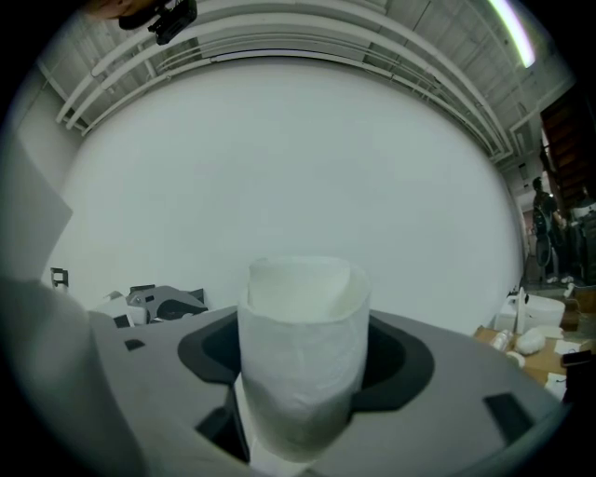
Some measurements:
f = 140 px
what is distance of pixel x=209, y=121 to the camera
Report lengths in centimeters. 39.0 centimeters
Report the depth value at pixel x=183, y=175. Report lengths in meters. 0.340 meters
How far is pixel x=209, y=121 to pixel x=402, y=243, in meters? 0.787 meters
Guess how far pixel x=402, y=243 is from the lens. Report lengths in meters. 0.354 meters
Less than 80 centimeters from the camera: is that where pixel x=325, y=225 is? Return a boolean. true
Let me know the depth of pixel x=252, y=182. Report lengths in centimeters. 35.5 centimeters
